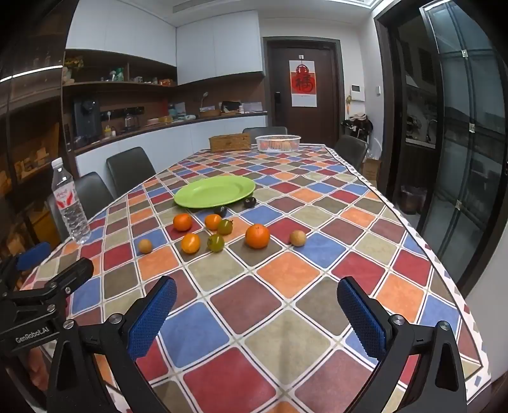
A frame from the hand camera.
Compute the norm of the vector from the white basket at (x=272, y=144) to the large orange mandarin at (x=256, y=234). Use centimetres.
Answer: 78.4 centimetres or so.
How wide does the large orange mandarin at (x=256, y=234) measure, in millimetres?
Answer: Best guess: 38 millimetres.
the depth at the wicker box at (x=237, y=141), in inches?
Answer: That's 43.1 inches.
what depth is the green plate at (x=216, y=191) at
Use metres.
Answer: About 0.529 metres from the camera.
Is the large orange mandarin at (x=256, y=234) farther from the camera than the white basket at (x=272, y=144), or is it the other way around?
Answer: It would be the white basket.
